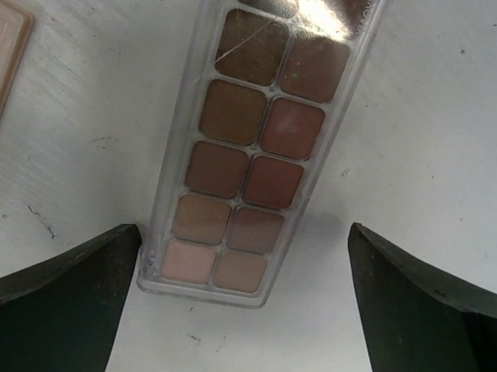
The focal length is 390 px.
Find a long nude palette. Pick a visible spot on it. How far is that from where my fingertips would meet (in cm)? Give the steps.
Where the fingertips would meet: at (241, 233), depth ≈ 14.9 cm
Long nude palette: at (288, 22), depth ≈ 11.6 cm
Forward = object depth - fingertip depth = 11.6 - 14.9 = -3.3 cm
Right of the fingertips ≈ 1.5 cm
Down from the fingertips ≈ -6.7 cm
Total distance = sqrt(forward^2 + right^2 + down^2) = sqrt((-3.3)^2 + 1.5^2 + (-6.7)^2) = 7.6 cm
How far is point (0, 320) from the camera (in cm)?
7.1
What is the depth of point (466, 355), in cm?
6.5
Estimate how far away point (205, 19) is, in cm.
11.6
